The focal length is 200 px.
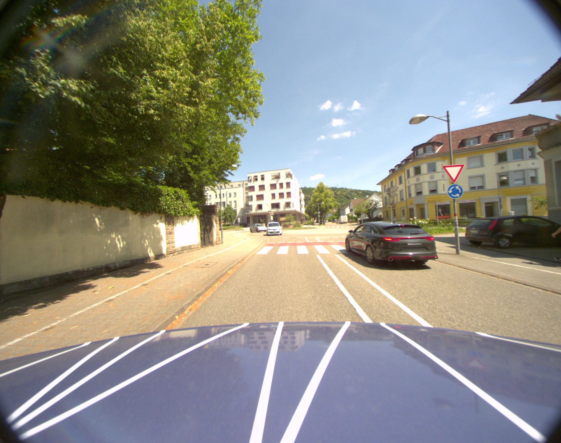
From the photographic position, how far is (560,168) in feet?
31.9

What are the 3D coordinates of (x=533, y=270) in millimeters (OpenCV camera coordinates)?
(7534, 1384, 5895)

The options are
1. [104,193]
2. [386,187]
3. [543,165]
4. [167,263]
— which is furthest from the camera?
[386,187]

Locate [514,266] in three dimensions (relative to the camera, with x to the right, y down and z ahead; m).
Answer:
(7.55, 1.38, 6.39)

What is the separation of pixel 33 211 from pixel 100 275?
2.28 m

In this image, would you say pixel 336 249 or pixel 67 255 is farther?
pixel 336 249

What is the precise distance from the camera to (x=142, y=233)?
7369 millimetres

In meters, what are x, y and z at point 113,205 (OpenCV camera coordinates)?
(-5.20, -0.57, 6.08)

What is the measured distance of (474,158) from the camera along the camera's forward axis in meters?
29.9

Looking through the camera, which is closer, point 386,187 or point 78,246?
point 78,246

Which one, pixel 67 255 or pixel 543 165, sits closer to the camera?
pixel 67 255

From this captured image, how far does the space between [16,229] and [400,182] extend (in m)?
47.8

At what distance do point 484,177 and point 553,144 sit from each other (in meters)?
25.9

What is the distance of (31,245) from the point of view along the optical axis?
4308mm

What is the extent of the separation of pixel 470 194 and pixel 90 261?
42.4m

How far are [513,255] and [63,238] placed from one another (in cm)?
1521

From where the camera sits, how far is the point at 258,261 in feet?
27.3

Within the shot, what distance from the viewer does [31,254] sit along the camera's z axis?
14.1 feet

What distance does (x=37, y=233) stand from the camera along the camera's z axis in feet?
14.5

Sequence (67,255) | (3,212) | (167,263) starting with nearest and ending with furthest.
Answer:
(3,212) < (67,255) < (167,263)

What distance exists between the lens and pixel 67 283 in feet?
16.0

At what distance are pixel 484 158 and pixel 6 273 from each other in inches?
1776

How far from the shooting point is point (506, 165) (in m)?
27.9
